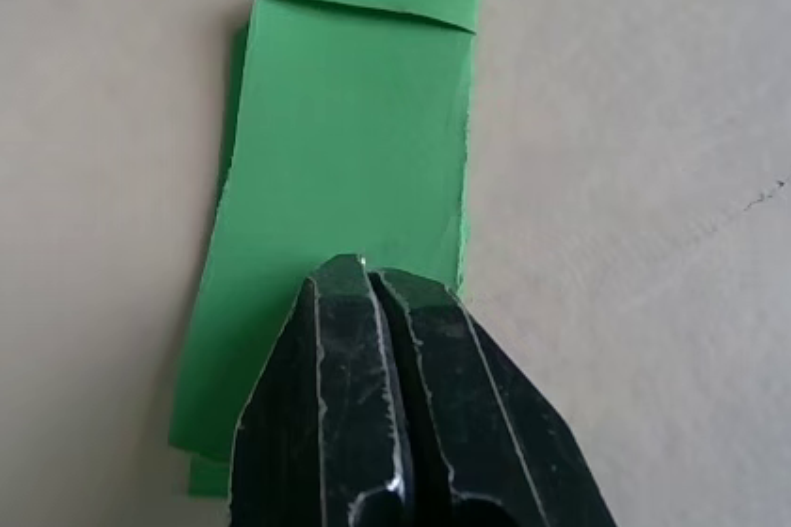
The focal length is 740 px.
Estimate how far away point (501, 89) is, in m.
0.119
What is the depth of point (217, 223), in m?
0.112
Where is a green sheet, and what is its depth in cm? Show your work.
Pixel: (351, 87)
Opposite edges: (229, 128), (463, 169)
Size in the image = √((463 − 229)² + (169 − 128)²) = 238 px
True size ≈ 3.8 cm
Distance = focal length × true size ÷ size in the image = 740 × 3.8 ÷ 238 = 11.8 cm
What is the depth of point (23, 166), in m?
0.118
